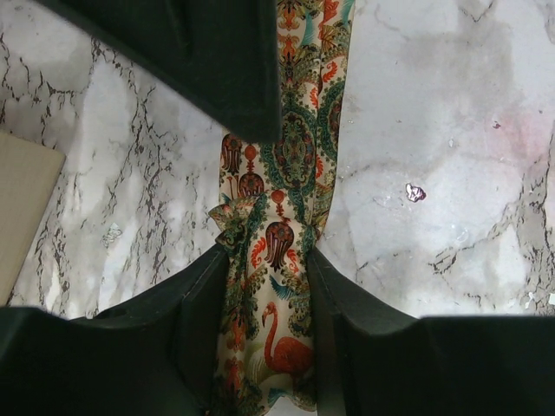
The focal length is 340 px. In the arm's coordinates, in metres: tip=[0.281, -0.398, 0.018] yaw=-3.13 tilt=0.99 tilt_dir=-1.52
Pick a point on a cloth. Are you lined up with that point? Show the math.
Cloth: at (276, 186)
Where the gripper would land, going straight down: (265, 254)
Error right in the picture ≈ 0.005 m
Error up in the picture ≈ 0.028 m
Picture right, in the arm's axes = (cos(yaw), sin(yaw)) = (cos(-3.13), sin(-3.13)) = (-1.000, -0.012)
Picture up, in the arm's axes = (-sin(yaw), cos(yaw)) = (0.012, -1.000)
Move = error right × picture right + error up × picture up = 0.005 × (-1.000, -0.012) + 0.028 × (0.012, -1.000) = (-0.005, -0.028) m
Goal = tip + move = (0.281, -0.398) + (-0.005, -0.028) = (0.276, -0.426) m
Length of the move = √((-0.005)² + (-0.028)²) = 0.028 m
Lined up (within 0.02 m)? 0.028 ≥ 0.02, so no
